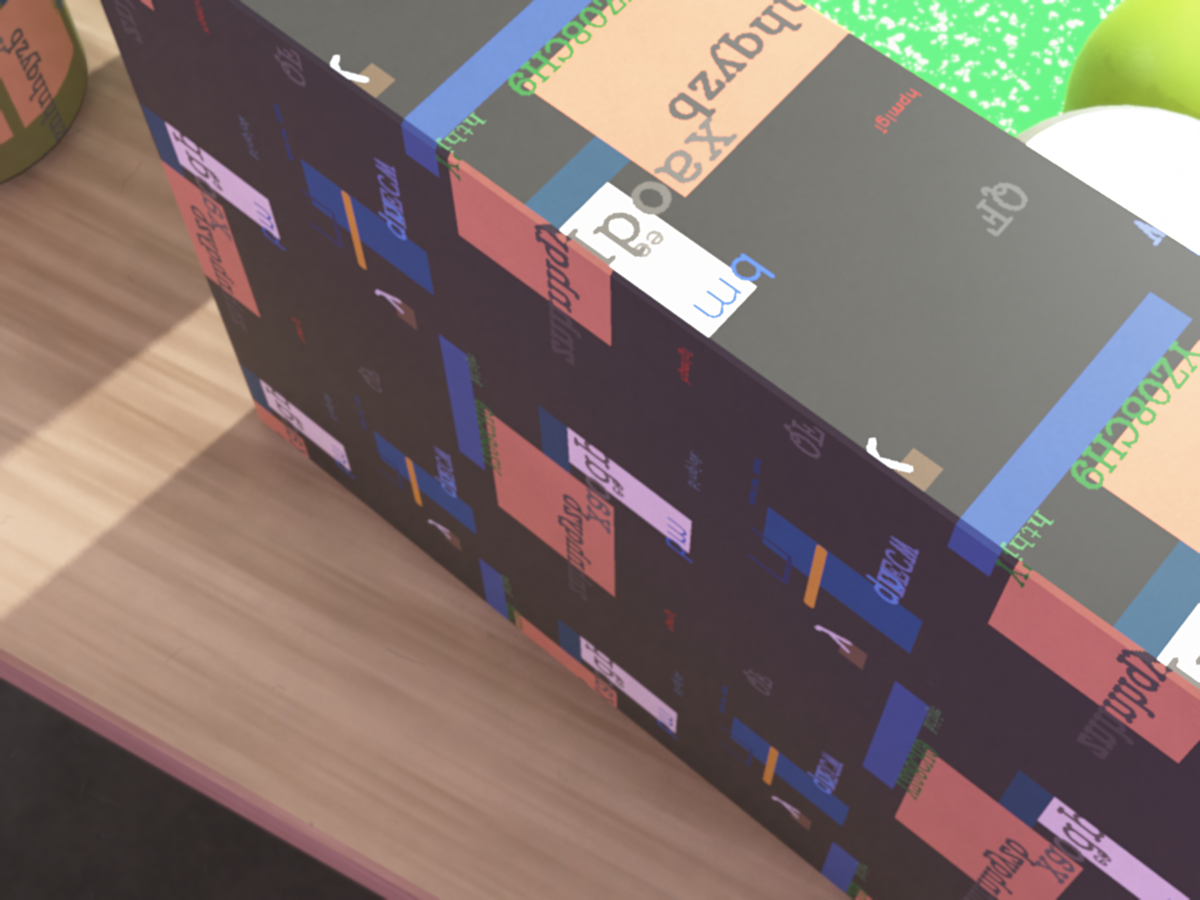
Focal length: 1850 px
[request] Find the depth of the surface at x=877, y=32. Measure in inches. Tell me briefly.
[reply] Estimated at 20.2 inches.
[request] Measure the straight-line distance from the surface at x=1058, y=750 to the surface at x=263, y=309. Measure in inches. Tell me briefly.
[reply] Best guess: 7.7 inches.
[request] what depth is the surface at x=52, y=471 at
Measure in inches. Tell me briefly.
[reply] 18.0 inches from the camera.
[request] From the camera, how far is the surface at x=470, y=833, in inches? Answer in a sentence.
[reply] Its depth is about 16.3 inches.
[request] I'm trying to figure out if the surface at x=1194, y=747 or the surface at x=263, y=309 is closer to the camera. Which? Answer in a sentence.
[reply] The surface at x=1194, y=747 is nearer.
